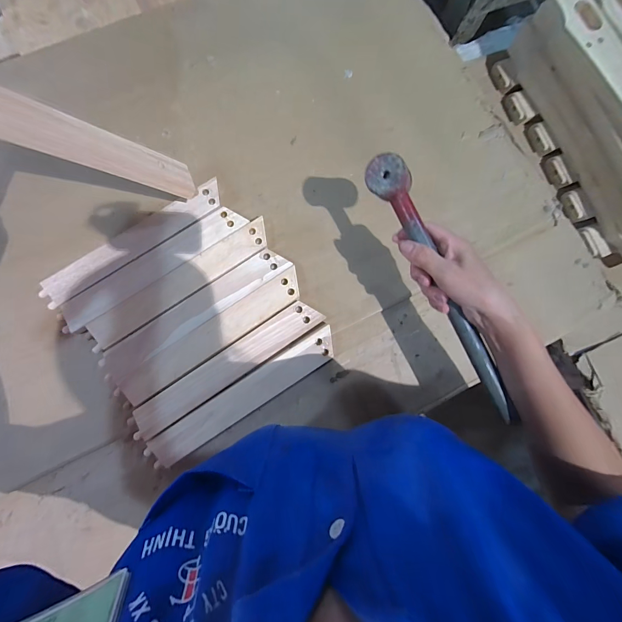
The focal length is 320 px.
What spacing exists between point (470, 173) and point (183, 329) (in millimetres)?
497

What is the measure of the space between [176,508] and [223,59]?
0.618m

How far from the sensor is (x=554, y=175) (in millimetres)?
609

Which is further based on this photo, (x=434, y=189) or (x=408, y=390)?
(x=434, y=189)

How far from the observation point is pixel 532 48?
554 millimetres

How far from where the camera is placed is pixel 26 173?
468 millimetres

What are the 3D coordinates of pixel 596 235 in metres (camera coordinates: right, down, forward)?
(0.498, -0.134, 0.581)

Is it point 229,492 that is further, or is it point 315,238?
point 315,238

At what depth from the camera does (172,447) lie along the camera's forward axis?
1.400ft

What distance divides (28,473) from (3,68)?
26.17 inches

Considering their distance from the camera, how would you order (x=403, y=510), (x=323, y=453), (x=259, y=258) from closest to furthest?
(x=403, y=510) → (x=323, y=453) → (x=259, y=258)

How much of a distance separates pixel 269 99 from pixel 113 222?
31.3 cm

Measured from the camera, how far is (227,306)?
0.451 m

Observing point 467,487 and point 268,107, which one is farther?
point 268,107

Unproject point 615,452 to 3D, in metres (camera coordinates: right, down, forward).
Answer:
(0.267, 0.123, 0.303)

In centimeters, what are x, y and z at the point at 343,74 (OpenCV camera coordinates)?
(5.1, -38.6, 50.9)

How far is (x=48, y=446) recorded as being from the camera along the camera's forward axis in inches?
16.93

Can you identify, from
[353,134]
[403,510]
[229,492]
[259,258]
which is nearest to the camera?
[403,510]

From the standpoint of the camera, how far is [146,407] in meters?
0.427

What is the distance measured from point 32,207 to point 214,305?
32.3 cm

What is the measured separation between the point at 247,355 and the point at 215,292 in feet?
0.325

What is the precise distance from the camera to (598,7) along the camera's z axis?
0.503 meters

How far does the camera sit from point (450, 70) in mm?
518
